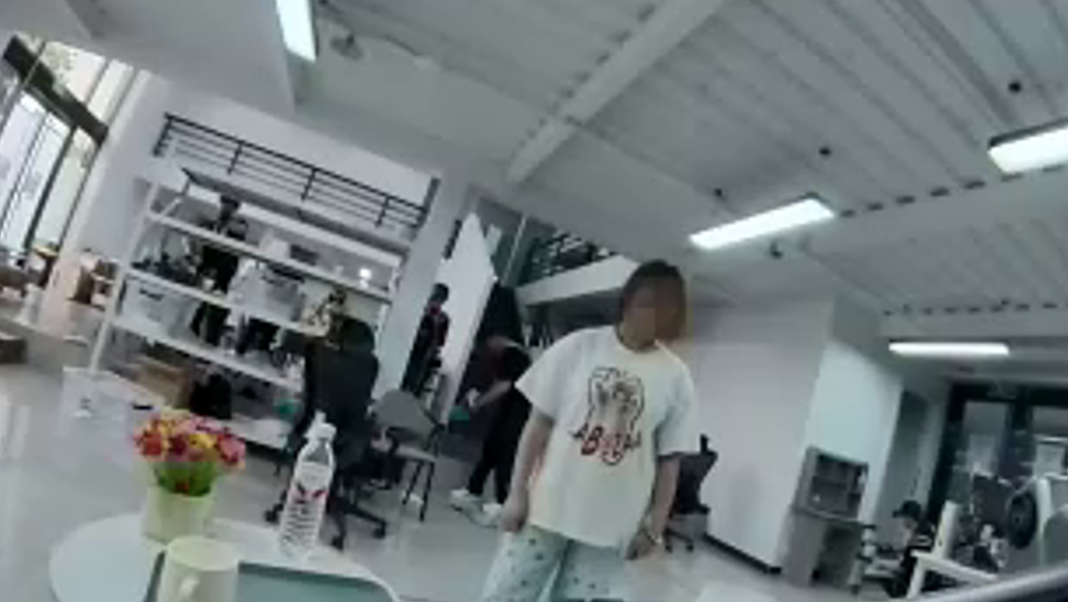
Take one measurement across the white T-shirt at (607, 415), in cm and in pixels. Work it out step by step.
Real size ≈ 62.4 cm
Opposite edges: (607, 330), (607, 544)
Size in pixels = 544 − 330 = 214 px
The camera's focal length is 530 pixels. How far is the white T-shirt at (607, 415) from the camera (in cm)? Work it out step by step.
Distance = focal length × real size / size in pixels = 530 × 62.4 / 214 = 154.5 cm
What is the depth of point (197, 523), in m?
0.675
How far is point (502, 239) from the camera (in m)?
5.608
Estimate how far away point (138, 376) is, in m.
2.901
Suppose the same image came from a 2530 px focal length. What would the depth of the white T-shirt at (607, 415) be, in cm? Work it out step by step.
Distance = focal length × real size / size in pixels = 2530 × 62.4 / 214 = 737.7 cm
